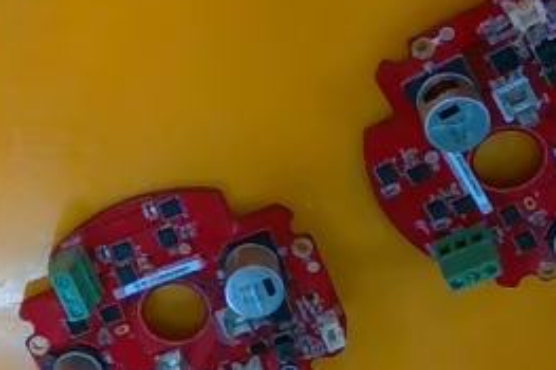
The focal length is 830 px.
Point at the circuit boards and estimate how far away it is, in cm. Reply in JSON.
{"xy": [178, 322], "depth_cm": 25.2}
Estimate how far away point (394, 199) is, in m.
0.239
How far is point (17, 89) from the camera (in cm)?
22.5
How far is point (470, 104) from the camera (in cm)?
20.5
